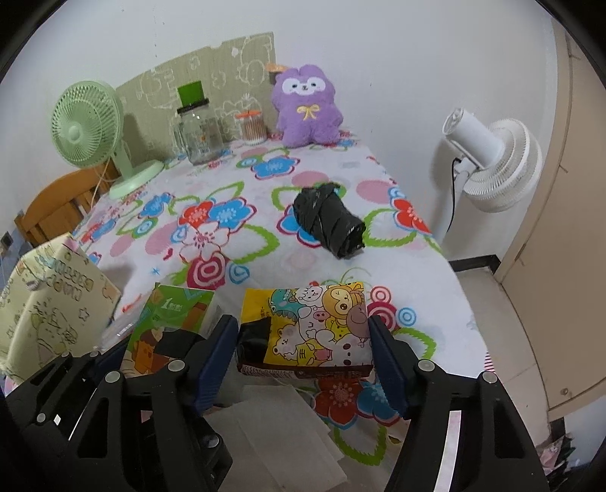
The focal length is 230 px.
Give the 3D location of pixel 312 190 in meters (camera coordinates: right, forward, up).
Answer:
(0.012, 0.241, 0.073)

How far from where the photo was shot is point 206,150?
0.429 metres

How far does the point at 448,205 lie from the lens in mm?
566

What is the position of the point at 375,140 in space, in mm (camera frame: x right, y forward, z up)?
(207, 567, 331)

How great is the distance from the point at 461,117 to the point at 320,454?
2.051ft

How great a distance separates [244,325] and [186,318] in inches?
1.45

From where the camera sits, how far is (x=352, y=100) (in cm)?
48.6

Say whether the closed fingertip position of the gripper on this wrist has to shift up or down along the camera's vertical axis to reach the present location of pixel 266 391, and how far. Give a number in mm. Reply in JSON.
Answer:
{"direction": "down", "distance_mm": 42}

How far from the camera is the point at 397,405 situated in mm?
66

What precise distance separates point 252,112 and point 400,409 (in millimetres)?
545

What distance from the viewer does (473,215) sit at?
773 mm

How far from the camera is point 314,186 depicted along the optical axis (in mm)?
313

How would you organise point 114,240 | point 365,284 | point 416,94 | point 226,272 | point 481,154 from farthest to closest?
point 416,94 → point 481,154 → point 114,240 → point 226,272 → point 365,284

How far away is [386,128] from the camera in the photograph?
54.0 centimetres

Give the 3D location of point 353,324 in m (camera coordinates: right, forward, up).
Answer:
(0.025, 0.109, -0.032)

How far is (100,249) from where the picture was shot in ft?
0.940

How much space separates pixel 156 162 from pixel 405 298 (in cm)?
63.6

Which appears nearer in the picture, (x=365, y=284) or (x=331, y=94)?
(x=365, y=284)

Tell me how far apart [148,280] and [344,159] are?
34.8 centimetres

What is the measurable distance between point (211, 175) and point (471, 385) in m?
0.454

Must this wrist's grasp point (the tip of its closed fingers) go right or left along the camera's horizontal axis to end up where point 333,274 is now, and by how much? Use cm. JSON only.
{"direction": "right", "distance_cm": 2.7}

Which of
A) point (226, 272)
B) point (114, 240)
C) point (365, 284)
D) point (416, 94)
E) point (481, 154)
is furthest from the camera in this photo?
point (416, 94)

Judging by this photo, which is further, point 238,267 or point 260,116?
point 260,116

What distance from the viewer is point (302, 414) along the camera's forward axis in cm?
10.9

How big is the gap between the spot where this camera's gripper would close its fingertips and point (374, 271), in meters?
0.098

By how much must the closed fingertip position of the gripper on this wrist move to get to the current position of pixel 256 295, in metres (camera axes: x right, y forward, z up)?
(-0.027, 0.002, 0.016)
